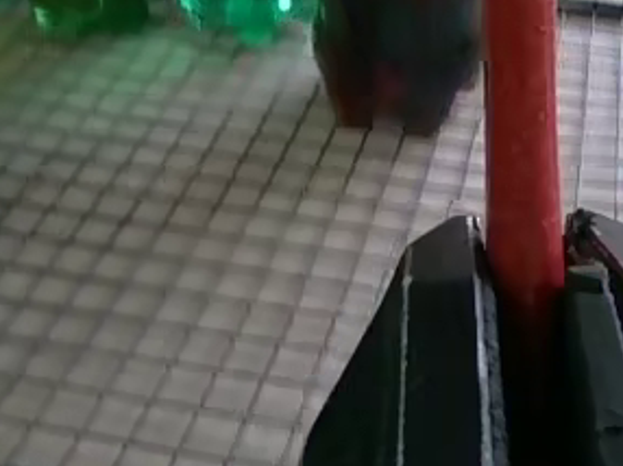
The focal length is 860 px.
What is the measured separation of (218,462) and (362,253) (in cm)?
7.8

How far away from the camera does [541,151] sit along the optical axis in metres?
0.076

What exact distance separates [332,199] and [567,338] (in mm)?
210

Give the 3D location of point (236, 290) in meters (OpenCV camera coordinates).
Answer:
(-0.021, 0.016, 0.255)

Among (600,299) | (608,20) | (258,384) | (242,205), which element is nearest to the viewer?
(600,299)

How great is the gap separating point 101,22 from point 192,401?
177mm

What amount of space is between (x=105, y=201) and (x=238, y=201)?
0.042 meters

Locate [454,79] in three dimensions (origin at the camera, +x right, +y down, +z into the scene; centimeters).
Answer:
(4.7, -5.0, 27.4)

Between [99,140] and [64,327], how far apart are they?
0.082 metres

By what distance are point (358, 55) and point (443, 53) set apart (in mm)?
27

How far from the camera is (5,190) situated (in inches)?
11.44

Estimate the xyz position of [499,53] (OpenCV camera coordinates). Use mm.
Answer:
(18, -17, 78)

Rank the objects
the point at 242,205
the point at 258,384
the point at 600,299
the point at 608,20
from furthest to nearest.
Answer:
the point at 608,20
the point at 242,205
the point at 258,384
the point at 600,299

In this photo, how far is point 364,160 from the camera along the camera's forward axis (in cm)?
29.4

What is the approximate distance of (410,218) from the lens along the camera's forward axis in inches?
10.78

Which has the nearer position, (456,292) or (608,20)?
(456,292)

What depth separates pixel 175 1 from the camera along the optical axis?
0.346 m

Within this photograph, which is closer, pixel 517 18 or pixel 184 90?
pixel 517 18

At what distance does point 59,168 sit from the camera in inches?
11.67

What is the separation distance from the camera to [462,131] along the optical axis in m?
0.303

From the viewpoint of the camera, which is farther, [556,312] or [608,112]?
[608,112]

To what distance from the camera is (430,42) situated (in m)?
0.262

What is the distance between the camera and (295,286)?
0.254 metres
